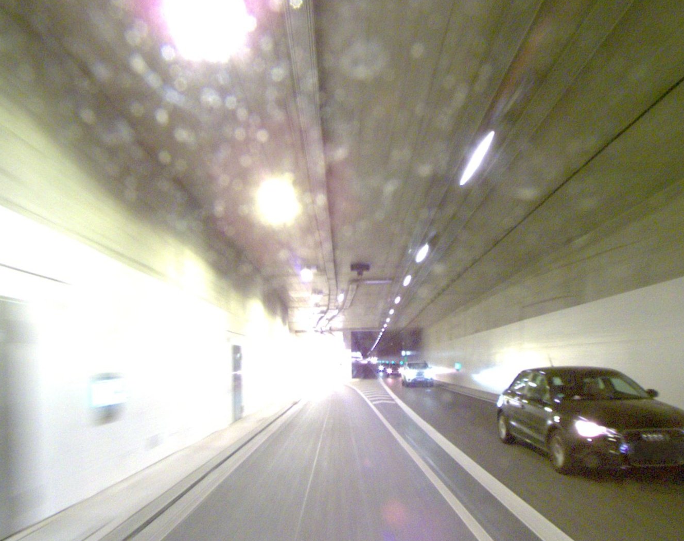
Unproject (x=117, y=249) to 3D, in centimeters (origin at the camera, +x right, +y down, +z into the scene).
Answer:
(-308, -26, 661)

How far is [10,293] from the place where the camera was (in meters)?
4.37

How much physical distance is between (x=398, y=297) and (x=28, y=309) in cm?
1995

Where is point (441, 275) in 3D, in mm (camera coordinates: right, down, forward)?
(3780, 253, 18169)

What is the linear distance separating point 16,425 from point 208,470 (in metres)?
3.62

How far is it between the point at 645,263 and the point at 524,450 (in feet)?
19.0

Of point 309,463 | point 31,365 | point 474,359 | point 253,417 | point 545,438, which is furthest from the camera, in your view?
point 474,359

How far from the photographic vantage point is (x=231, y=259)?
1336 centimetres

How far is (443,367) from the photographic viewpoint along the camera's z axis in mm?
35738

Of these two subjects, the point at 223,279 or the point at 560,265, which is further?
the point at 560,265

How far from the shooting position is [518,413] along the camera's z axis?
7.46m

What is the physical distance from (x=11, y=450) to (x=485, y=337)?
21819mm

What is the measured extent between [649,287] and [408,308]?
61.4 feet

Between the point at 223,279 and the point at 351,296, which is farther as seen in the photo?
the point at 351,296

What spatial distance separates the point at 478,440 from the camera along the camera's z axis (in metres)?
9.58

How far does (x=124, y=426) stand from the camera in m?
6.23

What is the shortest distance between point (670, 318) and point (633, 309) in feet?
4.26

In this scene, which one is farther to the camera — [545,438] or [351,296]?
[351,296]

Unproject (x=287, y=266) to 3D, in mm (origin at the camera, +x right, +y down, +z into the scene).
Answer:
(-1848, -81, 16420)

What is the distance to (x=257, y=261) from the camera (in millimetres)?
15585

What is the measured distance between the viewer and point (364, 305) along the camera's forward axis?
2717 cm

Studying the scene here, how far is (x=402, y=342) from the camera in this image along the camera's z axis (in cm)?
7822

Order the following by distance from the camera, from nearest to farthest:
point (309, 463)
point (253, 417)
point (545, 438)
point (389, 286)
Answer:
1. point (545, 438)
2. point (309, 463)
3. point (253, 417)
4. point (389, 286)
